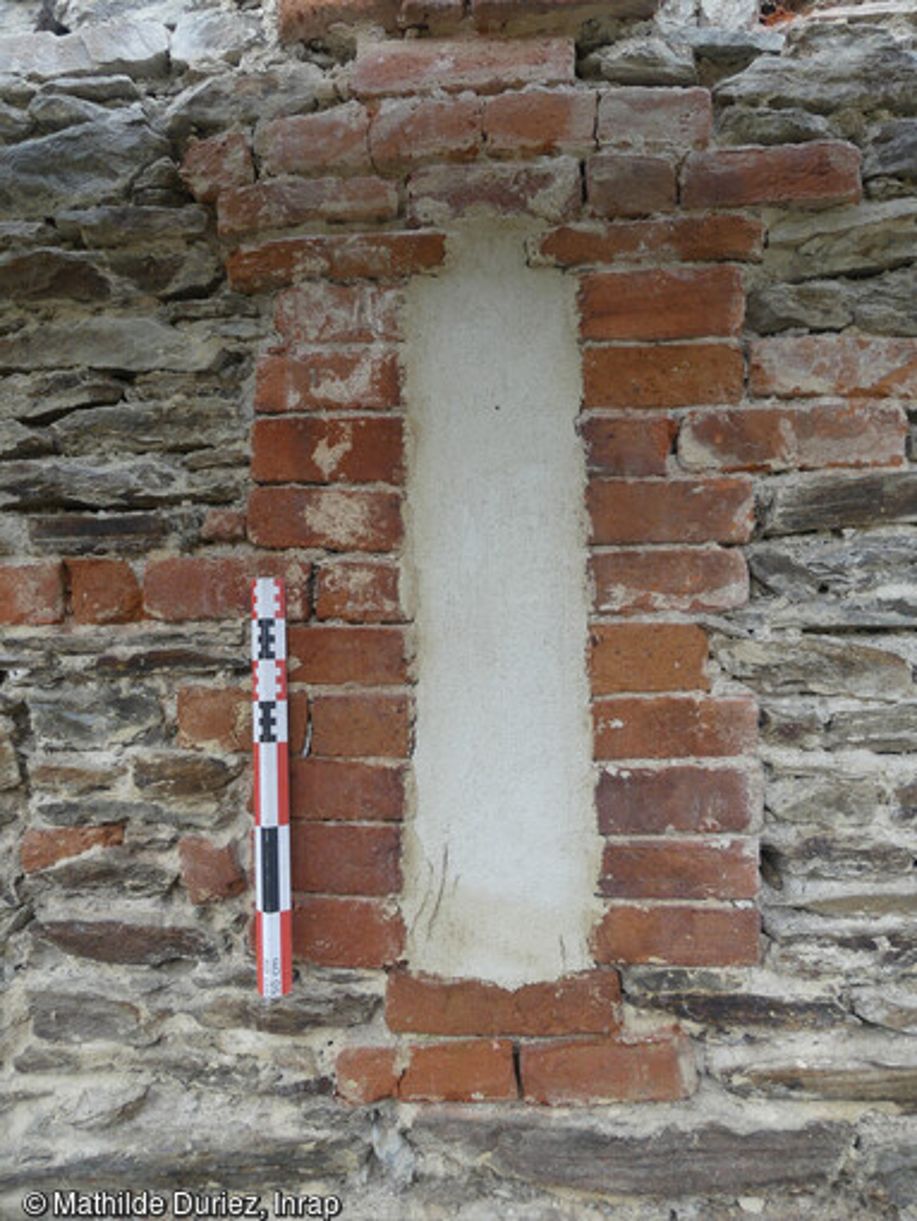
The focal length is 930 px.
the white mortar patch depth estimate: 44.3 inches.
the brick window surround distance from viewpoint: 43.6 inches.
straight-line distance the brick window surround located at (x=642, y=508) to the red brick located at (x=503, y=1006): 24.5 inches.
the irregular stone located at (x=638, y=1152) depth from viewpoint: 43.4 inches.
the white mortar patch located at (x=496, y=618) to the red and white scale bar located at (x=271, y=784) dist: 13.0 inches.
camera range to the red and white scale bar: 43.2 inches.
